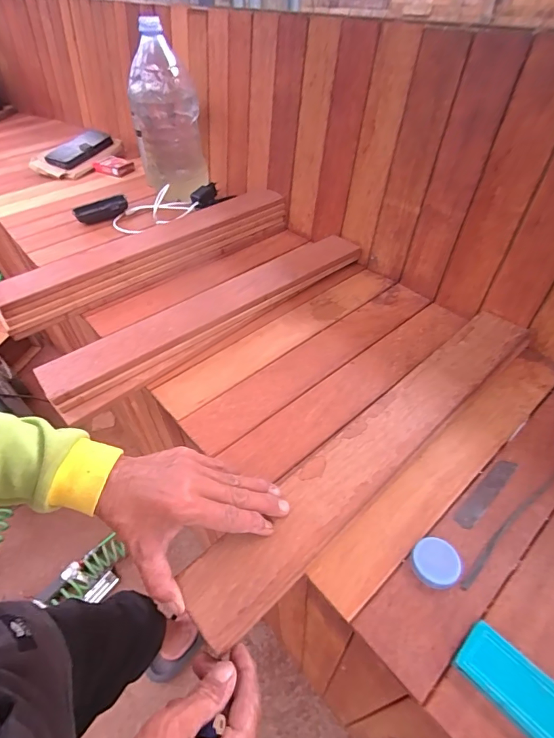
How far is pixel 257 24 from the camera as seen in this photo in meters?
0.673

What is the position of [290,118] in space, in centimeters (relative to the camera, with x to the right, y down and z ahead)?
(2.4, -43.3, 68.3)

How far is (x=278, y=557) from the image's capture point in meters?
0.331

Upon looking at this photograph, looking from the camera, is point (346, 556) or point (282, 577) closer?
point (282, 577)

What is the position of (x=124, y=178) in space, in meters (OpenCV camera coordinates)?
(-0.385, -0.483, 1.001)

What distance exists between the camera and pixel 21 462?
0.304m

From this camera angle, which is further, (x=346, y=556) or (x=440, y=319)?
(x=440, y=319)

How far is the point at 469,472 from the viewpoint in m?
0.406

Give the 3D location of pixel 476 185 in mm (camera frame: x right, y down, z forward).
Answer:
(250, -230, 496)

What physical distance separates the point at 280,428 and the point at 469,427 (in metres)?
0.211

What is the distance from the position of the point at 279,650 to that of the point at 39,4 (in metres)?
2.007

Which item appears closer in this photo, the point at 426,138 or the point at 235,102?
the point at 426,138

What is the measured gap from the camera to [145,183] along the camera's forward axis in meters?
0.950

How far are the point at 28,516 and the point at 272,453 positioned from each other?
119.8 cm

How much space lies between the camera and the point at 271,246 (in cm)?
74.9

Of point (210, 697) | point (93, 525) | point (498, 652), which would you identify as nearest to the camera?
point (210, 697)

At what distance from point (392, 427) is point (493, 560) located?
145 millimetres

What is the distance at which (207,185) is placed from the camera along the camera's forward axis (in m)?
0.860

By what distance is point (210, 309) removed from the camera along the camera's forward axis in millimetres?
553

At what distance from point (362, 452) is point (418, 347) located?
20.6cm

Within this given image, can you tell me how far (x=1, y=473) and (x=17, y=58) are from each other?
1.749 metres

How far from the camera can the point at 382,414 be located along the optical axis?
1.419 ft

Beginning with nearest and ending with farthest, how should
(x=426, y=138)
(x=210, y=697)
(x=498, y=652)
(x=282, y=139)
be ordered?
(x=210, y=697) → (x=498, y=652) → (x=426, y=138) → (x=282, y=139)
